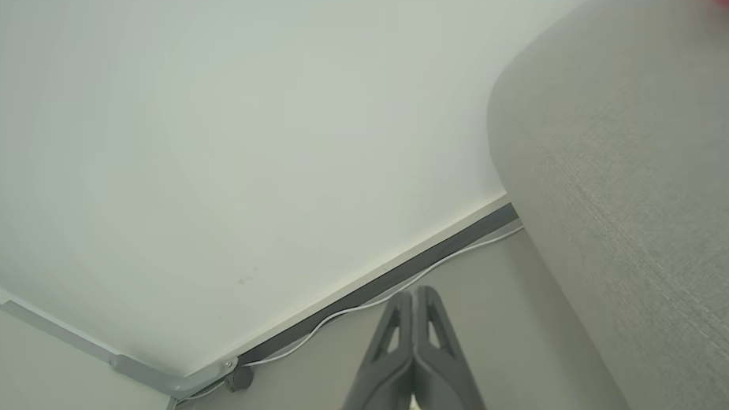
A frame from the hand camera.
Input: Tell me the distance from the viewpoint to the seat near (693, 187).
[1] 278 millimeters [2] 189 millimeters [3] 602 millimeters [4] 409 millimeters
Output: [2]
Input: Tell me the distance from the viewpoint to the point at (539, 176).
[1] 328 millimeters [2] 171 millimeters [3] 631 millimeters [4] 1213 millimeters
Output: [1]
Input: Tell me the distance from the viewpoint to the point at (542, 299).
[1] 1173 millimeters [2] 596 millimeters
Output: [2]
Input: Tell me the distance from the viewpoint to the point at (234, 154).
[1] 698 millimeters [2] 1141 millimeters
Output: [1]
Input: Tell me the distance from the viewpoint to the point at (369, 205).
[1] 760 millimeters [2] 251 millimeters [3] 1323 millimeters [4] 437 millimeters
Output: [1]
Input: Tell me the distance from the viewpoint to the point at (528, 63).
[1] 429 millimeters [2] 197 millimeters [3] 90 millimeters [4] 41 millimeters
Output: [1]
